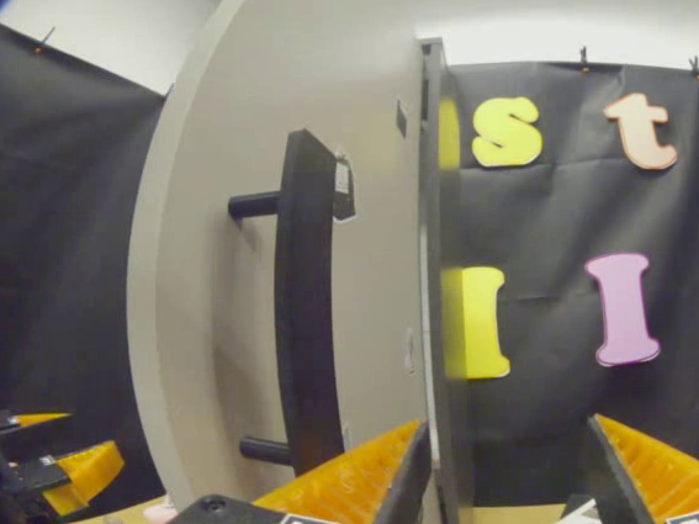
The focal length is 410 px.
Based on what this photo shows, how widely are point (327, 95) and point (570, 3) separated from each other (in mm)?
1358

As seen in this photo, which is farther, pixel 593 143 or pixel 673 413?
pixel 593 143

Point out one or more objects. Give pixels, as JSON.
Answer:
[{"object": "door", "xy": [244, 225]}]

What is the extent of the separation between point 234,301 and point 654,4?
1.643 meters

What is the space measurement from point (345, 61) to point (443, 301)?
11.46 inches

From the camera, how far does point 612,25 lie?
0.870m

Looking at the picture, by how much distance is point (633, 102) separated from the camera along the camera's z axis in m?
0.776

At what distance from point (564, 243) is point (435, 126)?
0.544m

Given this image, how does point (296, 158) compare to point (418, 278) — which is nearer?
point (296, 158)

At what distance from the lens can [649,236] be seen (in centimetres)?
68.7

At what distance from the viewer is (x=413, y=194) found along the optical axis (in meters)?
0.421

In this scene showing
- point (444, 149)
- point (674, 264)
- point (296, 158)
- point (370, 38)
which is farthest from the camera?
point (674, 264)

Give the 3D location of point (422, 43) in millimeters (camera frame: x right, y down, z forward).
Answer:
(74, -353, 483)

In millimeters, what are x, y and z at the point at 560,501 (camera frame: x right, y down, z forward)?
(440, 664, 684)

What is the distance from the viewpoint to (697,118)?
654 millimetres

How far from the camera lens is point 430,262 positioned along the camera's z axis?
41.3cm

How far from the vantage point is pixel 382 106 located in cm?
35.7

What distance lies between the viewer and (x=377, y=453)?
0.419ft
